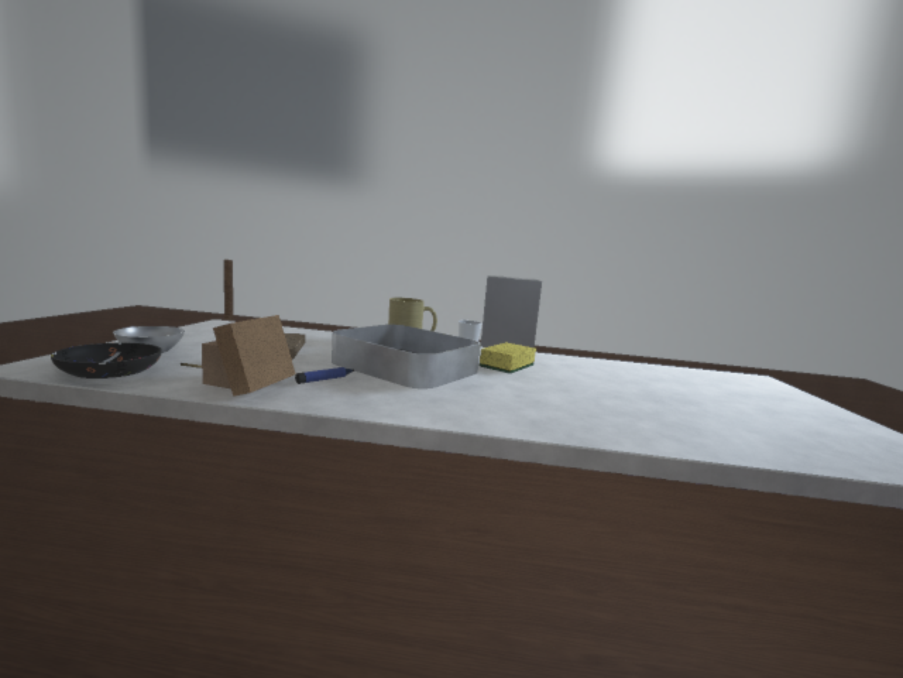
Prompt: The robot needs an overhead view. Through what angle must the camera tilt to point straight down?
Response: 79 degrees

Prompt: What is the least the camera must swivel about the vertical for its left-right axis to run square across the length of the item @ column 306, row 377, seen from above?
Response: 44 degrees

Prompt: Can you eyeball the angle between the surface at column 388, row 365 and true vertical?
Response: 0 degrees

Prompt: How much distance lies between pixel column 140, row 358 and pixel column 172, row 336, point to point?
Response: 14cm

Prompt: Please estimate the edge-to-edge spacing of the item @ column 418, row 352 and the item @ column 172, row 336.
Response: 27cm

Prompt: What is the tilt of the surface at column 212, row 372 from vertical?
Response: 0 degrees

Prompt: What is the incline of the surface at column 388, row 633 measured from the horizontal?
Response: 0 degrees

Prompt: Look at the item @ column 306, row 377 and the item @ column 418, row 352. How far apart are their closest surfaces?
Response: 2cm

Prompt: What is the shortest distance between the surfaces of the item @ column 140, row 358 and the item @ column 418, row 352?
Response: 27cm

